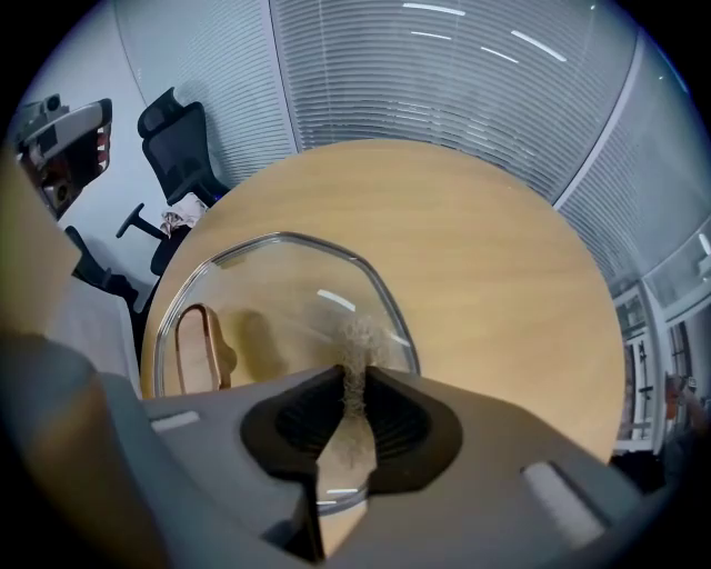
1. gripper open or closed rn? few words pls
Closed on some stringy material
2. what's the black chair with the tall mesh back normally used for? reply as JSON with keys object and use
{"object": "office chair", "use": "sitting at a desk or table"}
3. Compared with the spot near 332,299, is the spot at pixel 342,240 closer to the camera? Reply YES or NO.
NO
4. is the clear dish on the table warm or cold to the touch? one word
Unknown
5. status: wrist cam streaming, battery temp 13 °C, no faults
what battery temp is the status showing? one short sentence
The battery temp is 13 °C.
